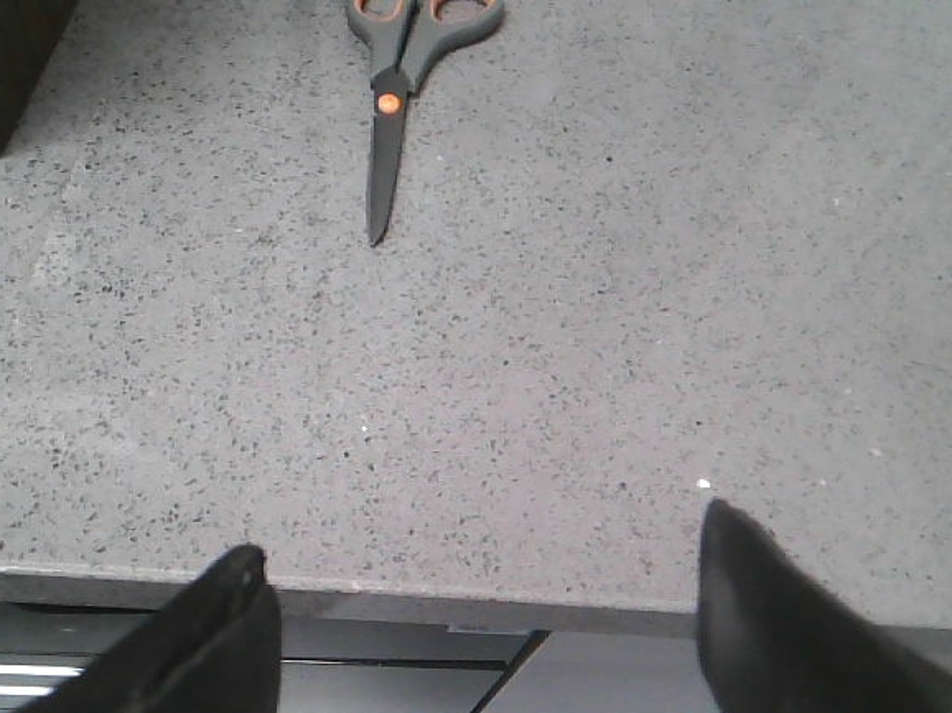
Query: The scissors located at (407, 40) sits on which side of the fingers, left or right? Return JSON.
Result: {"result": "left"}
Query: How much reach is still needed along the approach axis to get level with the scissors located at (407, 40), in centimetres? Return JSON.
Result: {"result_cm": 34.5}
